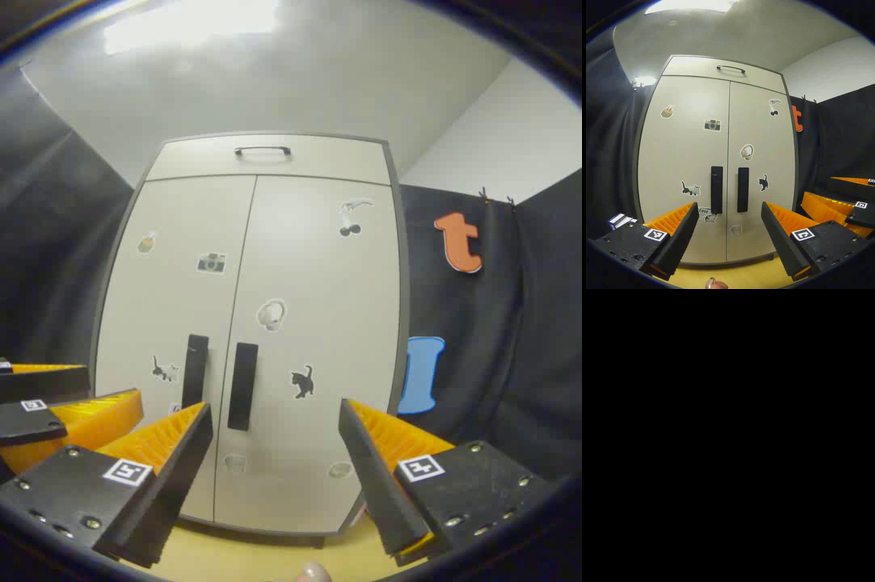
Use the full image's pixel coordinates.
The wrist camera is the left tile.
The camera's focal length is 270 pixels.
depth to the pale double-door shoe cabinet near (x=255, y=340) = 37.3 cm.
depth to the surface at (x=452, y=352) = 75.5 cm.
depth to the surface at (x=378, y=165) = 45.8 cm.
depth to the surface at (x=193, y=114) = 123.6 cm.
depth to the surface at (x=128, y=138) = 130.7 cm.
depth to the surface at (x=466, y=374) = 72.1 cm.
